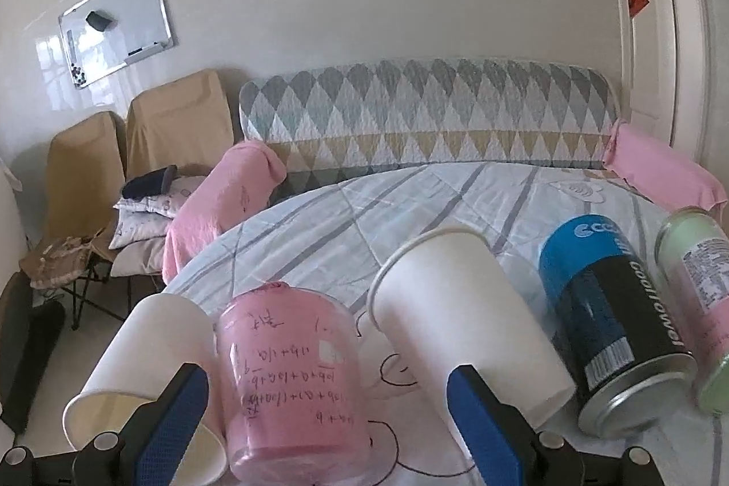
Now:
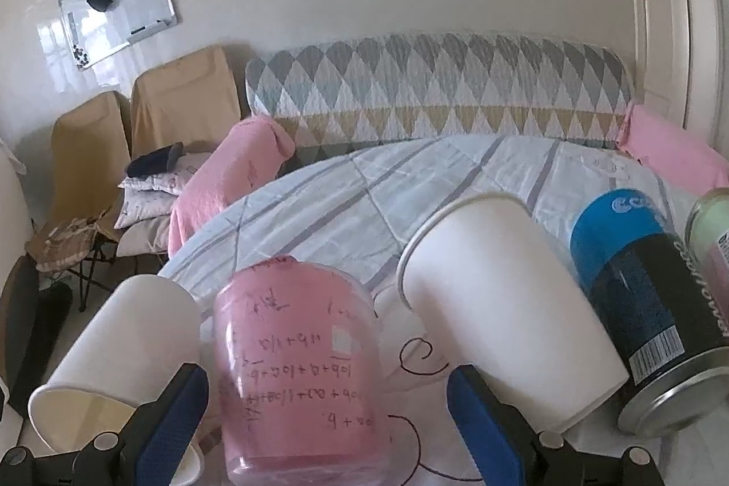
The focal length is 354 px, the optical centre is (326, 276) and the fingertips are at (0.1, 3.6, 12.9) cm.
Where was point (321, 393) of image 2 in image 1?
[310, 395]
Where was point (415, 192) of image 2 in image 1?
[397, 221]
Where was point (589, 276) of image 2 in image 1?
[554, 294]
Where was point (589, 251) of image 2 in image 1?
[554, 272]
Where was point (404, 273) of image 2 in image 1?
[374, 297]
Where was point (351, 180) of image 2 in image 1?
[339, 210]
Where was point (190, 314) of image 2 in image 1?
[205, 329]
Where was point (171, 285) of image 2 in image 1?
[188, 303]
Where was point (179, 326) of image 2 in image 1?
[196, 340]
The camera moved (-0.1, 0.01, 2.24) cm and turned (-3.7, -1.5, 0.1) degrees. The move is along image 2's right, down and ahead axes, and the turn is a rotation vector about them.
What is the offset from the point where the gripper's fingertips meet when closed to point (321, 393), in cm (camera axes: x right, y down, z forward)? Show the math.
In image 1: (310, 395)
Lens distortion: small
Corrected for the turn = (310, 395) rotated by (3.7, 1.5, -0.1) degrees = (320, 370)
Shift in y = 370 - 393 = -23 px
Pixels from centre = 370 - 276 = 94 px
Depth = (focal length * move down - pixels from centre * move ahead) / shift = (354 * 0.01 - 94 * 2.24) / (-23) = (3.54 - 210.56) / (-23) = -207.02 / (-23) = 9.0 cm
Right of the camera = (x - centre x) * depth / focal length = (321 - 326) * 9.0 / 354 = -0.1 cm
Down from the camera = (y - centre y) * depth / focal length = (393 - 276) * 9.0 / 354 = 3.0 cm
Offset = (right, down, depth) - fingertips = (-0.1, 3.0, 9.0) - (0.1, 3.6, 12.9) = (-0.2, -0.6, -3.9) cm
Between the fingers? maybe
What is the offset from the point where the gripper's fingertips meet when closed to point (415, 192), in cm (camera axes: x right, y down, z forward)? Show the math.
In image 1: (397, 221)
Lens distortion: small
Corrected for the turn = (397, 221) rotated by (3.7, 1.5, -0.1) degrees = (408, 197)
Shift in x = 408 - 415 = -7 px, too small to triangulate
Depth ≈ 26.3 cm
Right of the camera ≈ 6.9 cm
Down from the camera ≈ -6.6 cm
Offset = (right, down, depth) - fingertips = (6.9, -6.6, 26.3) - (0.1, 3.6, 12.9) = (6.8, -10.2, 13.4) cm
Between the fingers? no
